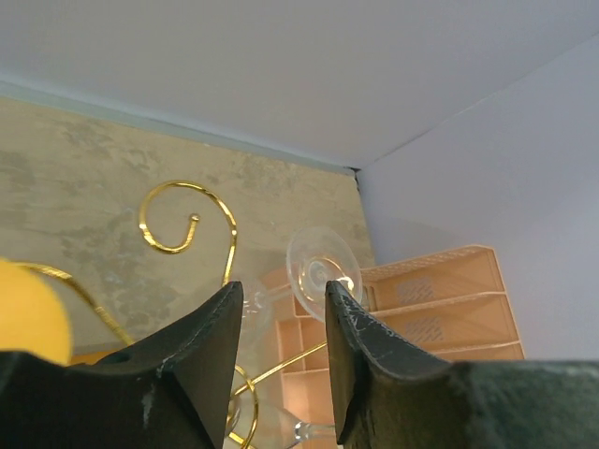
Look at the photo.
(1) Quick one: point [445, 245] nearer the lens than point [29, 92]? Answer yes or no.
Solution: no
(2) What depth does the camera see point [248, 123] at?
Solution: about 68.0 cm
(3) What's the distance to point [404, 320] from the camera position?
Solution: about 74.3 cm
(4) Does point [288, 376] sit beyond the 20 cm mark from the camera? Answer yes or no.
Solution: yes
(5) how far between point [445, 245] and point [288, 376]
Solution: about 44.8 cm
(6) Depth reading at point [428, 278]?
Solution: about 71.7 cm
(7) quick q: point [414, 122] under 130 cm from the cam? Answer yes or no.
Solution: yes
